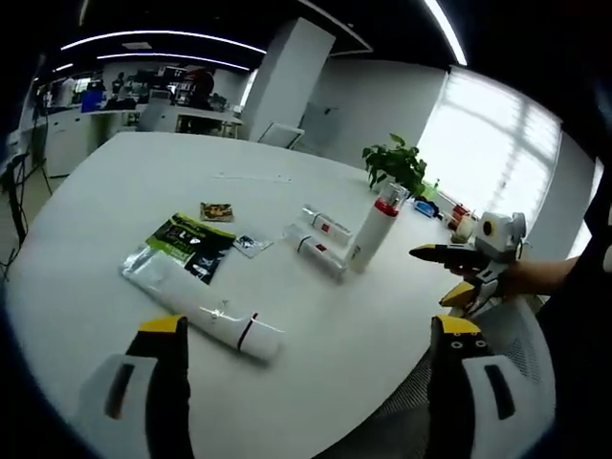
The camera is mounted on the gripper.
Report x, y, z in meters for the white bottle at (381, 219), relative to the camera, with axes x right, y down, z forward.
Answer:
0.114, -0.014, 0.309
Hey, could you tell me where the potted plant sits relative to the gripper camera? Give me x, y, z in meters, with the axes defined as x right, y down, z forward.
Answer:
0.437, -0.314, 0.898
